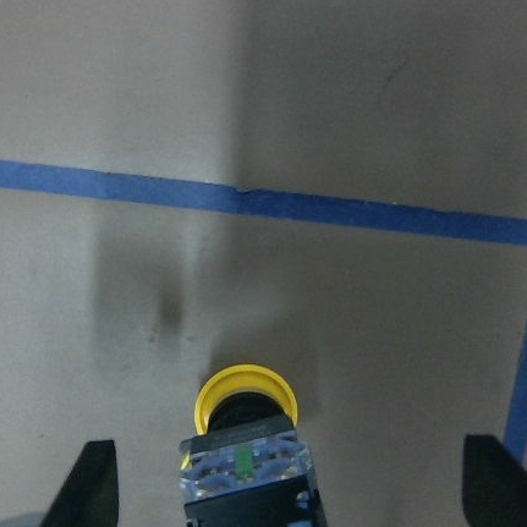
How far ahead of the fingertips is the button at [245, 440], measured along the gripper's pointing direction?
=> 0.8 centimeters
Does the button at [245, 440] lie on the left-hand or right-hand side of the gripper?
A) right
B) left
=> B)
